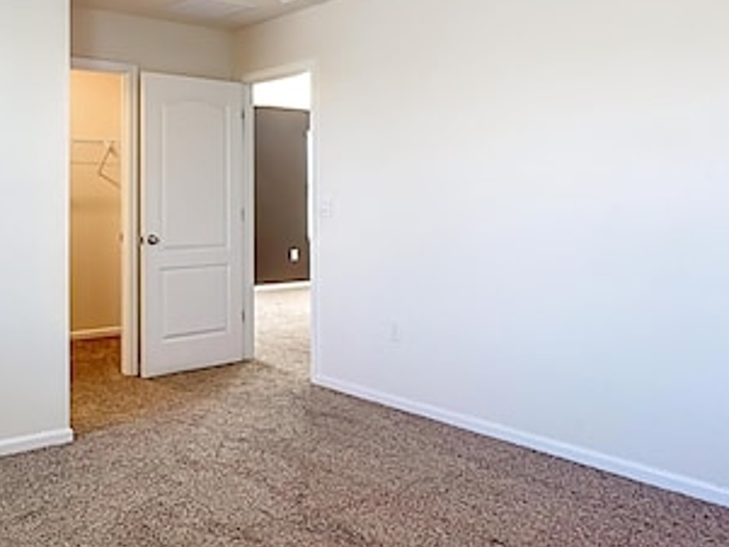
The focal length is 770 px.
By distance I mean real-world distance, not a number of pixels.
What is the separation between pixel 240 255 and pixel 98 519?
2.80 metres

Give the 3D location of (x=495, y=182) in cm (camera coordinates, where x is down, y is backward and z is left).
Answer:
(-48, -401, -66)

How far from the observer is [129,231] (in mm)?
5083

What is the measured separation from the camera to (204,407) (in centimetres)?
447

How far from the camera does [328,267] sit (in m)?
4.98

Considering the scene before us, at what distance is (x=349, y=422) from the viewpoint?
169 inches

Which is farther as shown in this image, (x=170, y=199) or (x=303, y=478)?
(x=170, y=199)

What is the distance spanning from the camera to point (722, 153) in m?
3.17

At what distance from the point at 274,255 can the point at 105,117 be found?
326 cm

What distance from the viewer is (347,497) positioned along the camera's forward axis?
10.6 feet

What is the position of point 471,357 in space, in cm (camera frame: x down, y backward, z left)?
(42, -420, -55)

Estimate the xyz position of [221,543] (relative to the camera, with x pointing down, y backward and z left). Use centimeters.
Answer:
(94, -279, 51)

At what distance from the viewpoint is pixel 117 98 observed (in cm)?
656

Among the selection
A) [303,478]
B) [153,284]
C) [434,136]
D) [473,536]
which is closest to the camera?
[473,536]

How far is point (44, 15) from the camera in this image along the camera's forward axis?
3535 millimetres

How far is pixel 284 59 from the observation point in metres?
5.18

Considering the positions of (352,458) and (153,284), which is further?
(153,284)

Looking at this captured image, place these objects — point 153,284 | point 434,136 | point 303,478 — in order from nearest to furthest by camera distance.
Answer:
point 303,478 < point 434,136 < point 153,284

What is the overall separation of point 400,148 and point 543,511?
216 centimetres

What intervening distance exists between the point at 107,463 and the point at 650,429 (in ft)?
7.86

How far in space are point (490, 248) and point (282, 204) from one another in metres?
5.56

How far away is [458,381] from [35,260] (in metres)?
2.27

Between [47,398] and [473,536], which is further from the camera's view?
[47,398]
